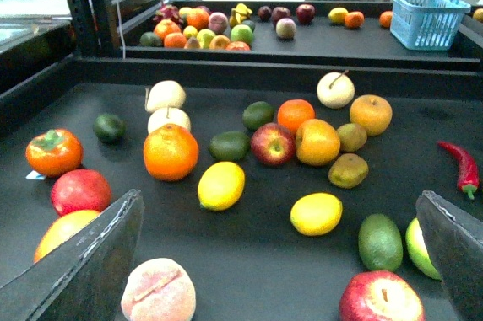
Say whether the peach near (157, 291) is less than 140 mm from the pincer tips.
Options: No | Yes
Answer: No
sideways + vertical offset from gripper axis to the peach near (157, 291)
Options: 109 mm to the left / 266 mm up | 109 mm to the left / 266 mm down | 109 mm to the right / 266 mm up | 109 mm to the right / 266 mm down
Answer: 109 mm to the left / 266 mm down
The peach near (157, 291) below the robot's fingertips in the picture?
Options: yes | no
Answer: yes
